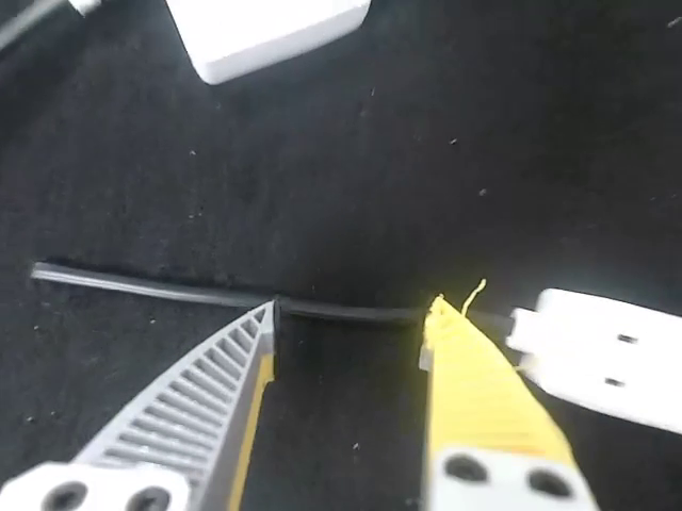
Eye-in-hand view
point (92, 203) z distance from camera - 5.4 in
point (191, 262) distance from viewpoint - 5.5 in
depth at point (461, 72) - 5.7 in
depth of point (274, 287) - 5.6 in
point (28, 218) depth from viewpoint - 5.4 in
point (359, 415) z-depth - 5.6 in
estimated depth of point (324, 228) - 5.6 in
